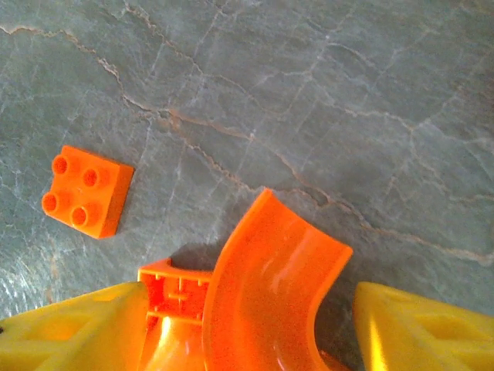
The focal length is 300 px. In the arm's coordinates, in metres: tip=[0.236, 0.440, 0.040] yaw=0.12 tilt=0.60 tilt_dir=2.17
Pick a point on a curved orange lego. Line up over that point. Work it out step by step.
Curved orange lego: pixel (270, 286)
Going straight down, the gripper lands at: (251, 296)
Gap right in the picture ≈ 0.007 m
Gap up in the picture ≈ 0.004 m
Picture right, in the arm's axes = (cos(yaw), sin(yaw)) = (cos(0.12), sin(0.12)) = (0.993, 0.120)
Picture up, in the arm's axes = (-sin(yaw), cos(yaw)) = (-0.120, 0.993)
Move = gap right × picture right + gap up × picture up = 0.007 × (0.993, 0.120) + 0.004 × (-0.120, 0.993) = (0.006, 0.005) m
Target = tip + move = (0.236, 0.440) + (0.006, 0.005) = (0.242, 0.445) m
Distance to move = √(0.006² + 0.005²) = 0.008 m
Already lined up (within 0.02 m)? 0.008 < 0.02, so yes
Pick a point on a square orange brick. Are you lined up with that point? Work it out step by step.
Square orange brick: pixel (85, 189)
Going straight down, the gripper lands at: (251, 296)
Gap right in the picture ≈ -0.073 m
Gap up in the picture ≈ 0.034 m
Picture right, in the arm's axes = (cos(yaw), sin(yaw)) = (cos(0.12), sin(0.12)) = (0.993, 0.120)
Picture up, in the arm's axes = (-sin(yaw), cos(yaw)) = (-0.120, 0.993)
Move = gap right × picture right + gap up × picture up = -0.073 × (0.993, 0.120) + 0.034 × (-0.120, 0.993) = (-0.077, 0.025) m
Target = tip + move = (0.236, 0.440) + (-0.077, 0.025) = (0.159, 0.465) m
Distance to move = √((-0.077)² + 0.025²) = 0.081 m
Lined up (within 0.02 m)? 0.081 ≥ 0.02, so no
